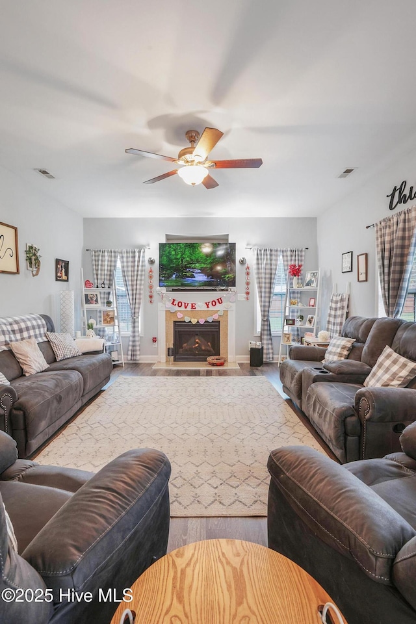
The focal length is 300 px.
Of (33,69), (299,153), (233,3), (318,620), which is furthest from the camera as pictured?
(299,153)

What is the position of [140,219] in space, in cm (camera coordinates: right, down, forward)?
(-129, -177, 580)

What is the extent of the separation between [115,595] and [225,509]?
41.1 inches

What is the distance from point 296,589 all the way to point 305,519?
0.30 meters

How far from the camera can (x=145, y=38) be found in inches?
68.9

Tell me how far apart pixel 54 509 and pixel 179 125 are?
110 inches

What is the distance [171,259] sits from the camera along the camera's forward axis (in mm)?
5695

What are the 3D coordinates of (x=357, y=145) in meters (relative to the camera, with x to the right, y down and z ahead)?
(1.47, -1.63, 2.99)

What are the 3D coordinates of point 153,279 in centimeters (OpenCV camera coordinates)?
(-106, -62, 588)

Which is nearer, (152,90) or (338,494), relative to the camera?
(338,494)

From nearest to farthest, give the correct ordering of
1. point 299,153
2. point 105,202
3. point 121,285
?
point 299,153 < point 105,202 < point 121,285

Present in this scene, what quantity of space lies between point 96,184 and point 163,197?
94 centimetres

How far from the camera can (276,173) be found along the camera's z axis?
3.64 m

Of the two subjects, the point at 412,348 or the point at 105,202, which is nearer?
the point at 412,348

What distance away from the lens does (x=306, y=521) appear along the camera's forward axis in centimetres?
111

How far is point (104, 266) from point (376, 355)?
4774 millimetres

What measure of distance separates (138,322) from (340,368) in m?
3.94

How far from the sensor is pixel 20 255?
3900 mm

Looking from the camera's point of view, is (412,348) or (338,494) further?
(412,348)

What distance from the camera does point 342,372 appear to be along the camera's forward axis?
2.85 metres

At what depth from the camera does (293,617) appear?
2.47 ft

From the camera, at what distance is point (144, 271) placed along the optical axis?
230 inches

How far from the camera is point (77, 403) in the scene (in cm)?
322
